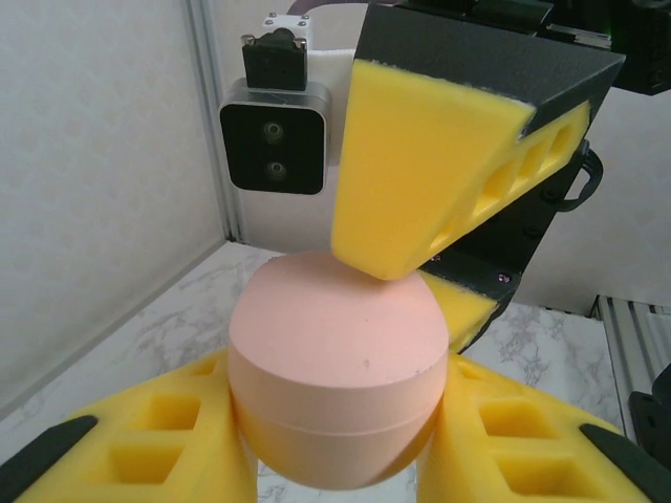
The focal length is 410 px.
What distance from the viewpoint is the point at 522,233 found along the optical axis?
0.146 metres

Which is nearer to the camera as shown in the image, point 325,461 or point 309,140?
point 325,461

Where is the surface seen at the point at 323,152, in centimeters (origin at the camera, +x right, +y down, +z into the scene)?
(-0.4, -3.9, 16.1)

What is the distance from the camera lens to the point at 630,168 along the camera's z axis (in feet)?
1.908

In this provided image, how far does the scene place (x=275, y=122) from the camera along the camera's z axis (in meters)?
0.155

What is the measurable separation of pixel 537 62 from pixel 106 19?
67.2 centimetres

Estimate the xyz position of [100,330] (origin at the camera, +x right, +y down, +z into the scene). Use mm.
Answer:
(-373, 127, 655)

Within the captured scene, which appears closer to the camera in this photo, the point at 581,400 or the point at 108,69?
the point at 581,400

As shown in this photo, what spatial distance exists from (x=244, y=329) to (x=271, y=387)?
0.011m

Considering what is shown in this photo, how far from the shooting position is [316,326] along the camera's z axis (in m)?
0.067

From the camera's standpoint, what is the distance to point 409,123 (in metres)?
0.070

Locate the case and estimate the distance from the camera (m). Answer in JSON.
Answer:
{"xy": [336, 367], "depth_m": 0.060}

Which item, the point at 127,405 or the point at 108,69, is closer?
the point at 127,405

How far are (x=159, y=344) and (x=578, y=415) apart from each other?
639 millimetres

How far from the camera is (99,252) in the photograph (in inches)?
24.95

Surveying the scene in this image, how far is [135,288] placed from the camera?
2.368 feet

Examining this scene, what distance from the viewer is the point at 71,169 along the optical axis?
564 mm

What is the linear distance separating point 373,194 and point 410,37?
34mm
